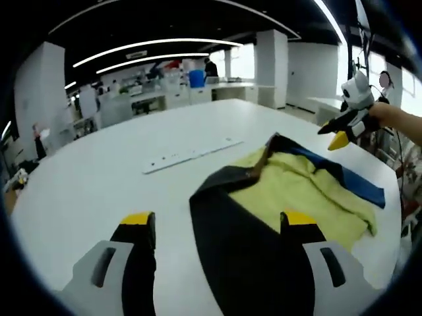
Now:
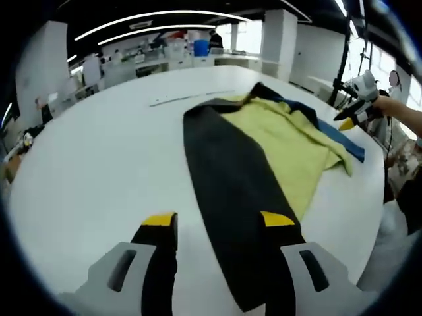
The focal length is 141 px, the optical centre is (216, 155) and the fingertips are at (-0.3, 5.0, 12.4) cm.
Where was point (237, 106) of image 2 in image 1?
[254, 177]
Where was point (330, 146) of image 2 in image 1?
[358, 212]
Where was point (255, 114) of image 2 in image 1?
[275, 184]
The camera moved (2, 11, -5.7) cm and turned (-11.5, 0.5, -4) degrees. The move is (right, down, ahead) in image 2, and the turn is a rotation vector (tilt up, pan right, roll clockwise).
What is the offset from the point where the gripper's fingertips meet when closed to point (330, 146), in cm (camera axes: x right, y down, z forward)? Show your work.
Match in image 1: (358, 212)
Lens distortion: too large to triangulate
Estimated depth ≈ 22.4 cm
Right of the camera ≈ 23.8 cm
Down from the camera ≈ -1.8 cm
From the fingertips = (right, down, depth) - fingertips = (23.8, -1.8, 22.4) - (-0.3, 5.0, 12.4) = (24.1, -6.8, 10.0) cm
Between the fingers? no
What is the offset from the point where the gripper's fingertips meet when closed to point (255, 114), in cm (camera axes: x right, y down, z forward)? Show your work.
Match in image 1: (275, 184)
Lens distortion: too large to triangulate
Estimated depth ≈ 31.1 cm
Right of the camera ≈ 9.1 cm
Down from the camera ≈ -9.4 cm
From the fingertips = (right, down, depth) - fingertips = (9.1, -9.4, 31.1) - (-0.3, 5.0, 12.4) = (9.4, -14.4, 18.7) cm
Between the fingers? no
